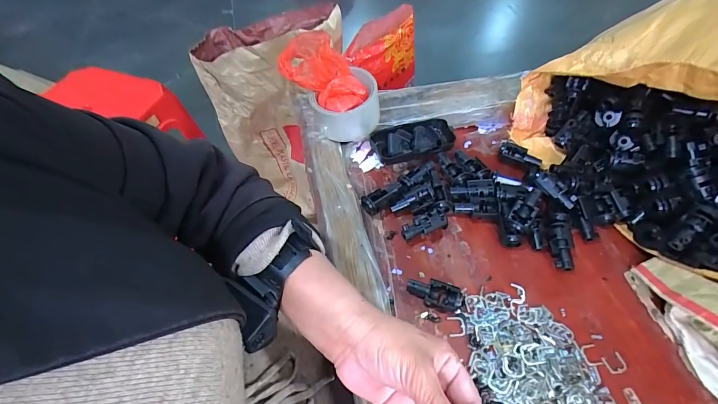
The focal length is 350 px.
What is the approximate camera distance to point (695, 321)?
1.125ft

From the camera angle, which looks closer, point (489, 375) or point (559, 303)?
point (489, 375)

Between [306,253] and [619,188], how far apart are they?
38.7 centimetres

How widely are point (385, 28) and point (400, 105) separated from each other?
386mm

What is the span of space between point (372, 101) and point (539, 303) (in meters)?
0.30

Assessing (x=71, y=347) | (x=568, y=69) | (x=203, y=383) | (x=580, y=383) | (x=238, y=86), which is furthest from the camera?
(x=238, y=86)

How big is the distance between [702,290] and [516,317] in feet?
0.54

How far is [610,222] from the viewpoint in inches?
15.96

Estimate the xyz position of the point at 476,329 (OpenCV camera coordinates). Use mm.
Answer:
(116, 126, 344)

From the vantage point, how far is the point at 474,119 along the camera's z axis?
50.6 centimetres

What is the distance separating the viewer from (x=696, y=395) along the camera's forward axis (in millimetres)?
318

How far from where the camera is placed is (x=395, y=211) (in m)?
0.42

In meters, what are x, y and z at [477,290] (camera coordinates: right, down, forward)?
(0.124, 0.094, 0.368)

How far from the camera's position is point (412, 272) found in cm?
37.9

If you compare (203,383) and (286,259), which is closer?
(203,383)

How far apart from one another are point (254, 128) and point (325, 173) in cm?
54.5

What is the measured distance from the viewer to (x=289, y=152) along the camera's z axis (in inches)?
38.31

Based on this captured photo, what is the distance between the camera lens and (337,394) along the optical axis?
1.123ft

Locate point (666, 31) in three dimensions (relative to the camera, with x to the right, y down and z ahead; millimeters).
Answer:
(348, -194, 396)

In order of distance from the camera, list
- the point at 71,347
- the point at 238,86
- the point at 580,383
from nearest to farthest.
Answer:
the point at 71,347 → the point at 580,383 → the point at 238,86

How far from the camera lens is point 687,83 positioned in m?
0.36

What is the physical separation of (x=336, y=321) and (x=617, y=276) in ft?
1.08

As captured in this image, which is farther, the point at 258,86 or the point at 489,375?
the point at 258,86
